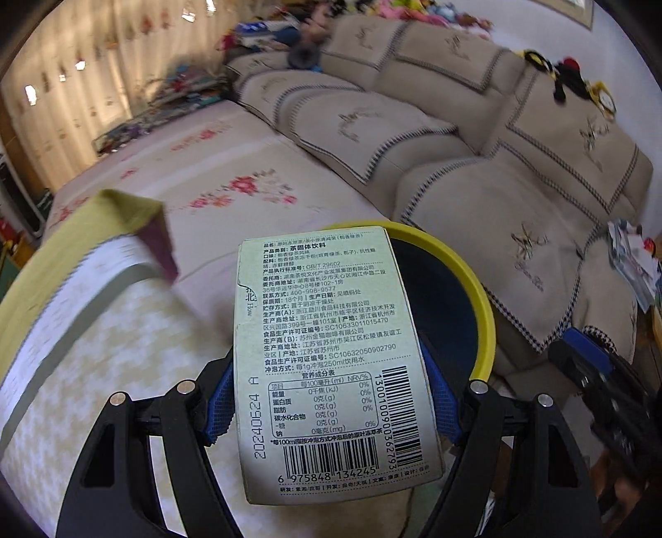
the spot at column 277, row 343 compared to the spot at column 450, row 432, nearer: the spot at column 450, row 432
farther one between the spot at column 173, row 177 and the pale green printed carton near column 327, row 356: the spot at column 173, row 177
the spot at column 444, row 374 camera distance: 8.0 cm
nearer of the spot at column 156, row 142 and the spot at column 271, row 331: the spot at column 271, row 331
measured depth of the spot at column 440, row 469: 6.3 cm
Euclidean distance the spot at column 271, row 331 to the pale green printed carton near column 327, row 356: 2.4 cm
